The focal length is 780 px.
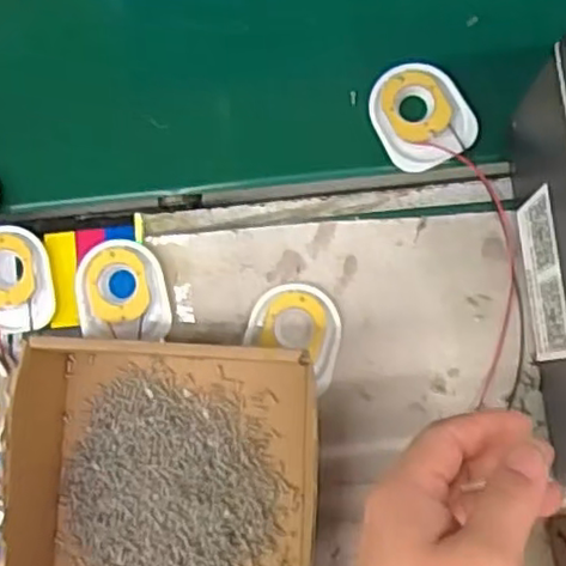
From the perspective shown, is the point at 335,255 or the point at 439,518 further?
the point at 335,255

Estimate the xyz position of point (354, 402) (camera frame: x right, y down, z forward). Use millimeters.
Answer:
(37, 62, 412)

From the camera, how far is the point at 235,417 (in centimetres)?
39.9

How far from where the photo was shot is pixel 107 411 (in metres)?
0.404

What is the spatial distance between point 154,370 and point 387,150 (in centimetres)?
17.1

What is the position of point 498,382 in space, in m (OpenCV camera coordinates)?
(0.109, 0.050, 0.405)

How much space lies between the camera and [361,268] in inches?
16.22

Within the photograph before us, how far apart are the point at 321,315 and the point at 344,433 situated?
0.062 meters

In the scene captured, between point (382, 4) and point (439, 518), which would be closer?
point (439, 518)

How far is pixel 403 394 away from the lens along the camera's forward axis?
41.1 cm

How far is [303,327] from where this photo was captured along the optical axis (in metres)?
0.417

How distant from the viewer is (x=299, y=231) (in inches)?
16.25

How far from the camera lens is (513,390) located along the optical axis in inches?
15.91

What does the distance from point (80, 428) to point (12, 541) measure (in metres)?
0.067

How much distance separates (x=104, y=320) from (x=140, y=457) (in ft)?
0.242

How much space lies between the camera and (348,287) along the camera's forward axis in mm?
412

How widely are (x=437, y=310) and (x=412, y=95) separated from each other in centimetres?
11.9

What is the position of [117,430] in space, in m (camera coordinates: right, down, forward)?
(-0.085, 0.075, 0.401)

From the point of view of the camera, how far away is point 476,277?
409 millimetres

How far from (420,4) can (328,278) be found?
0.536 ft

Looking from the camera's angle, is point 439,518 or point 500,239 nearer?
point 439,518
